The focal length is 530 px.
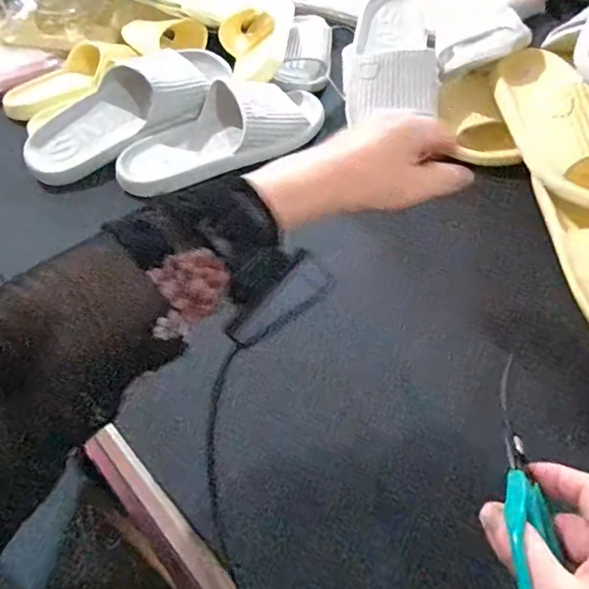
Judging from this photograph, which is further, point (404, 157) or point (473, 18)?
point (473, 18)

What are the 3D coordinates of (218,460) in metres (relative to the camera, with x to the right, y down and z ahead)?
(-0.045, 0.093, 0.320)

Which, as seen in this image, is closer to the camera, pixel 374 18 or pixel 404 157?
pixel 404 157

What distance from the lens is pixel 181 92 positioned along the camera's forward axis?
2.049 feet

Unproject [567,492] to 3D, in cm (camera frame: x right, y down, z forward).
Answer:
(15.1, 10.6, 32.0)

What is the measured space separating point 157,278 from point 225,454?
4.60 inches

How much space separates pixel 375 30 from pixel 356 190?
0.443 meters

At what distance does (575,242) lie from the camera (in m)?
0.471

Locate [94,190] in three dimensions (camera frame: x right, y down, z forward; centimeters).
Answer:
(-24.2, -12.8, 61.3)

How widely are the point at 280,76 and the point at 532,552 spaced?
63.7 centimetres

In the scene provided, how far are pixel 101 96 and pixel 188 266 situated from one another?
0.476m

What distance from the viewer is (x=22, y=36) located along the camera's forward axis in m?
0.786

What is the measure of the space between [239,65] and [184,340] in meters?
0.556

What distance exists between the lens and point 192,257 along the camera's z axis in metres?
0.285

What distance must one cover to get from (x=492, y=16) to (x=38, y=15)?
0.685m

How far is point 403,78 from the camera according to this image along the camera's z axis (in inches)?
23.54

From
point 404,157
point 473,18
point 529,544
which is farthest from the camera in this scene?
point 473,18

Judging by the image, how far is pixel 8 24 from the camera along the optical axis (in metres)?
0.790

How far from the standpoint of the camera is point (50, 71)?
2.559 ft

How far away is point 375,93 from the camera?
0.611 metres

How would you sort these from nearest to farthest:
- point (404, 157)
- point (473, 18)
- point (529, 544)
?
point (529, 544) < point (404, 157) < point (473, 18)

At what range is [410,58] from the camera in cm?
59.0
